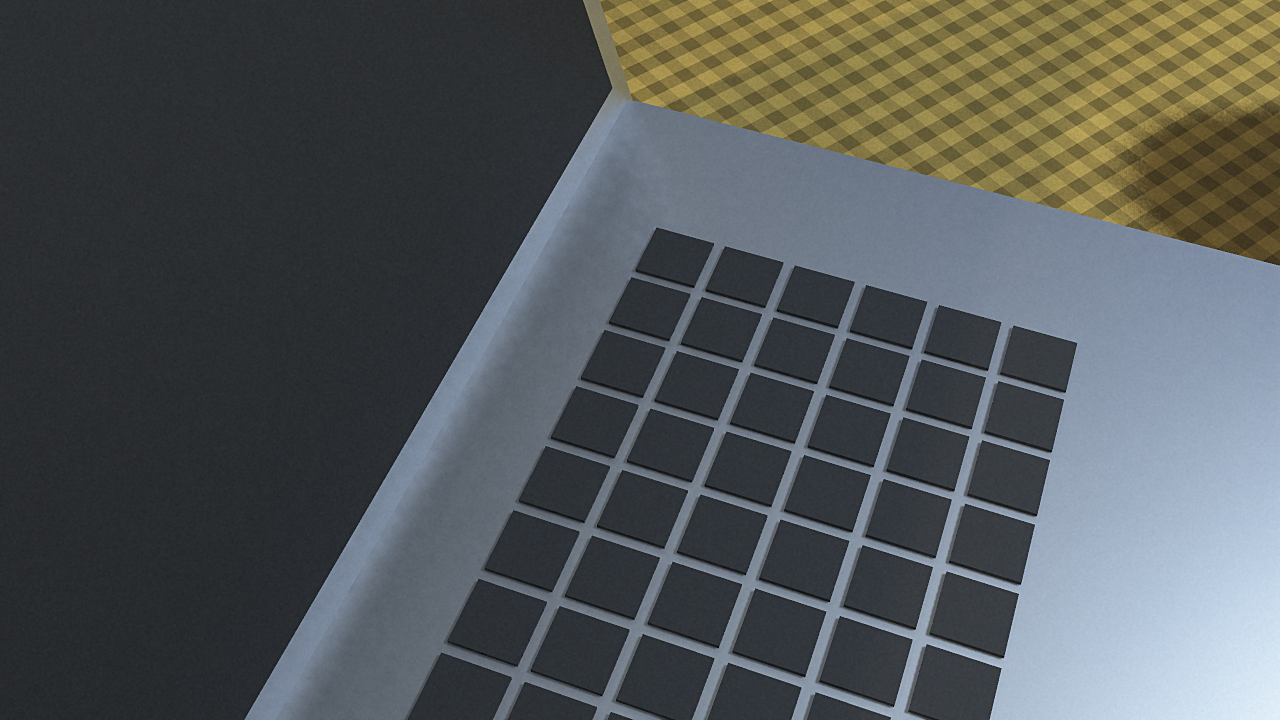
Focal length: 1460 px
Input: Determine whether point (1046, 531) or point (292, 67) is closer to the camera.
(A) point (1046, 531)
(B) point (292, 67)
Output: B
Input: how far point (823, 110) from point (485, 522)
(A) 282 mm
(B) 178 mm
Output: B
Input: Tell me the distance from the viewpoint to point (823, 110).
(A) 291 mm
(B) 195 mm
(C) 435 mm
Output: C
